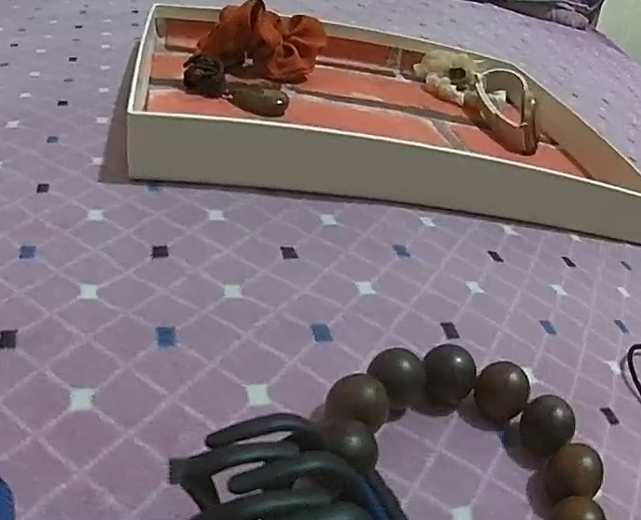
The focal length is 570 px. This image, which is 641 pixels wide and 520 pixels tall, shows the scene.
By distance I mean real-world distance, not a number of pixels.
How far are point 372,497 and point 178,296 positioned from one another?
120 millimetres

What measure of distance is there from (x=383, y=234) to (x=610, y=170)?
9.08 inches

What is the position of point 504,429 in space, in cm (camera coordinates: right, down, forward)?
(6.4, 5.4, 17.8)

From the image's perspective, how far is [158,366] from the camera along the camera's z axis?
16.9cm

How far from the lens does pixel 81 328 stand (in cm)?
17.4

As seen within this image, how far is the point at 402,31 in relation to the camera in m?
0.654

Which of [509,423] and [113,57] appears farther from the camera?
[113,57]

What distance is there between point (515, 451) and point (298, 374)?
76mm

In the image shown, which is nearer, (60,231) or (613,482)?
(613,482)

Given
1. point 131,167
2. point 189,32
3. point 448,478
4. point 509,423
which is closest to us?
point 448,478

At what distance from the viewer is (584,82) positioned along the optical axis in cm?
69.2

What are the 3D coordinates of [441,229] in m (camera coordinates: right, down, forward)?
(0.061, -0.016, 0.280)

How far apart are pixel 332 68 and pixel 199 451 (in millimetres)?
378

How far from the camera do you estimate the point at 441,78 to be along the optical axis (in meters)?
0.456

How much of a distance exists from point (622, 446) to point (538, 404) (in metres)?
0.050

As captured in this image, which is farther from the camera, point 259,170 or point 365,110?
point 365,110

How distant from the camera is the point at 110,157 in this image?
0.895 feet

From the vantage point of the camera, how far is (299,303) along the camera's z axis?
0.211 m

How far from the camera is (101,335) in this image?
17.4 centimetres

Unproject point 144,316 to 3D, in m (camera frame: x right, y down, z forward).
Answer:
(-0.059, 0.019, 0.186)

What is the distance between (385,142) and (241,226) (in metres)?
0.081

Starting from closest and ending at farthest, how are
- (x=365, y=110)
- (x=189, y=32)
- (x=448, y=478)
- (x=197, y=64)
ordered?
(x=448, y=478) < (x=197, y=64) < (x=365, y=110) < (x=189, y=32)

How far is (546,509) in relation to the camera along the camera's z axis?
15.5cm
